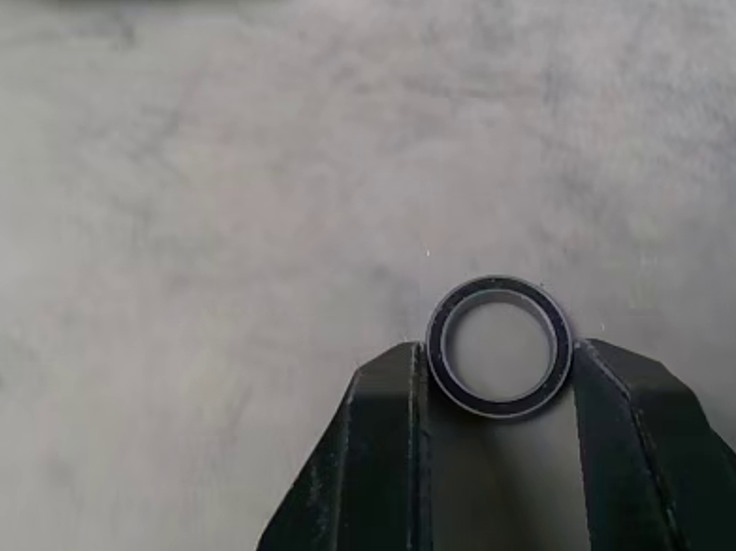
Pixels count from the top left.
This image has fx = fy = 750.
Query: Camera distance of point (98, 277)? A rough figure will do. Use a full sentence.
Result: From the viewpoint of this photo, point (98, 277) is 0.11 metres away.
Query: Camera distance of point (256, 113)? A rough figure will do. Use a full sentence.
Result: From the viewpoint of this photo, point (256, 113) is 0.12 metres away.
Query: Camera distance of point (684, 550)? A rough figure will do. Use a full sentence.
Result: From the viewpoint of this photo, point (684, 550) is 0.06 metres away.
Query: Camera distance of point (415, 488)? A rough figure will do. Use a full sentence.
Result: From the viewpoint of this photo, point (415, 488) is 0.07 metres away.
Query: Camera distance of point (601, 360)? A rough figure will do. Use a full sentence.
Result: From the viewpoint of this photo, point (601, 360) is 0.09 metres away.
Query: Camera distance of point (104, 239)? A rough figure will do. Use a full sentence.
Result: From the viewpoint of this photo, point (104, 239) is 0.12 metres away.
